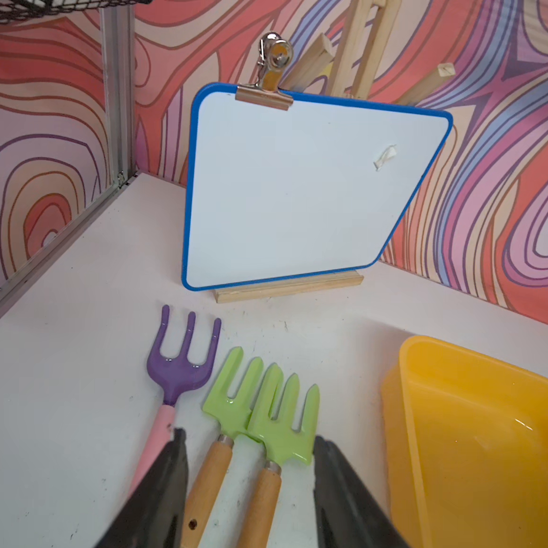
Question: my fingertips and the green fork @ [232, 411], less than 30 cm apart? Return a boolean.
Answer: true

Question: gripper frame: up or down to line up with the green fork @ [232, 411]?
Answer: down

